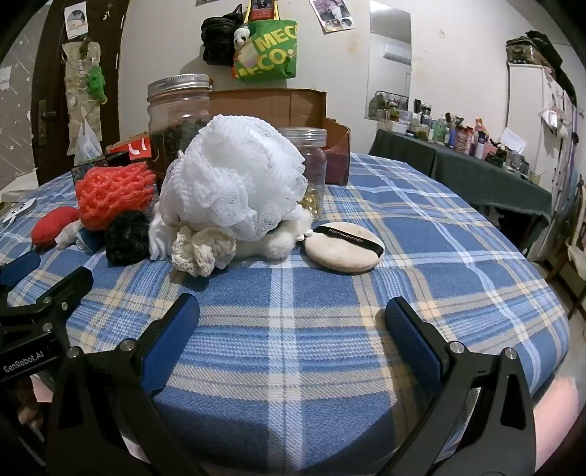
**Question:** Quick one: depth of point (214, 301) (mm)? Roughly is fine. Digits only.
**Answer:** 112

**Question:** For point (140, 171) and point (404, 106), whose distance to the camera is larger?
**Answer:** point (404, 106)

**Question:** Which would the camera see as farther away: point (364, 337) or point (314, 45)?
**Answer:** point (314, 45)

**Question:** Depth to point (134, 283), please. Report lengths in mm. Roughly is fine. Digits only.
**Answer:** 115

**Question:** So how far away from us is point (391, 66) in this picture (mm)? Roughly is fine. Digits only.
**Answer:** 1016

